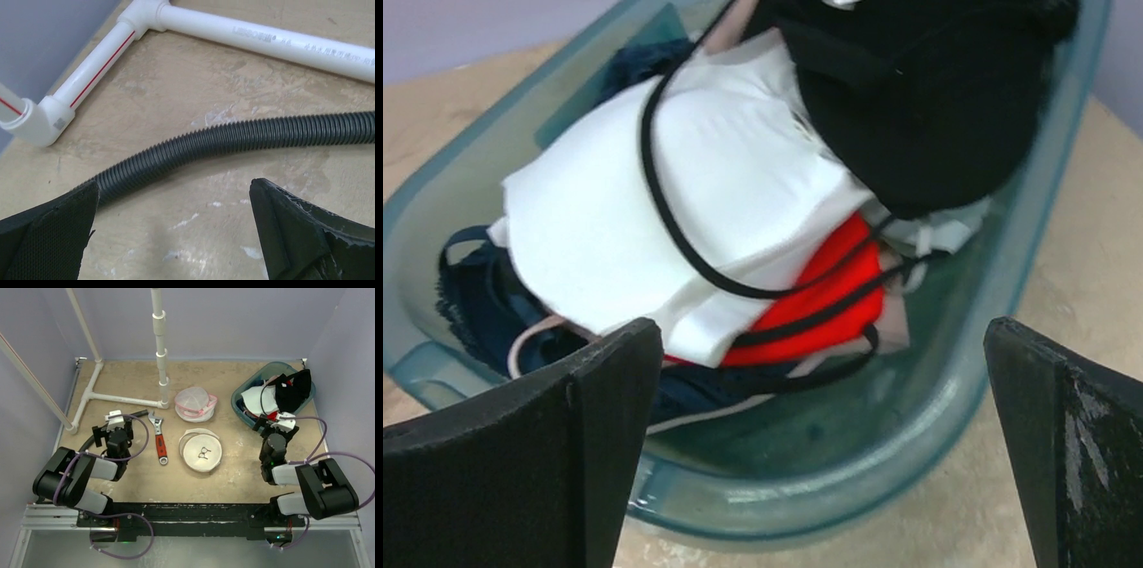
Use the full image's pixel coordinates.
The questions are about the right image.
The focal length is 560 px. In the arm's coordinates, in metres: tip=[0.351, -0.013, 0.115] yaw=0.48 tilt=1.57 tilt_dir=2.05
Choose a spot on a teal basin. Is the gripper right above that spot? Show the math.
Teal basin: at (877, 470)
Spot straight below the gripper: (851, 467)
Offset right in the image ≈ 0.013 m
Offset up in the image ≈ -0.029 m
Image right, in the arm's axes = (cos(yaw), sin(yaw)) = (cos(0.48), sin(0.48)) = (0.887, 0.462)
Image up, in the arm's axes = (-sin(yaw), cos(yaw)) = (-0.462, 0.887)
Move = offset right × image right + offset up × image up = 0.013 × (0.887, 0.462) + (-0.029) × (-0.462, 0.887) = (0.025, -0.020) m
Goal = tip + move = (0.351, -0.013) + (0.025, -0.020) = (0.376, -0.033) m
Length of the move = √(0.025² + (-0.020)²) = 0.032 m
Lined up (within 0.02 m)? 0.032 ≥ 0.02, so no
